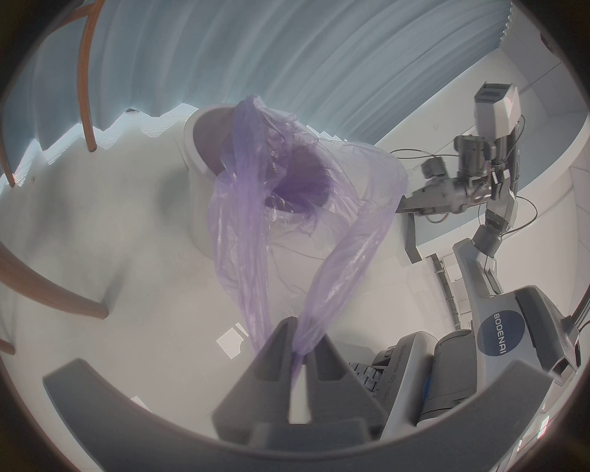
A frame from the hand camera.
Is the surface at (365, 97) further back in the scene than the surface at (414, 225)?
No.
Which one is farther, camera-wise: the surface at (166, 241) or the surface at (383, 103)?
The surface at (383, 103).
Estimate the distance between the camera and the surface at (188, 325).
234 millimetres.
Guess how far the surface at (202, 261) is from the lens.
309 millimetres.
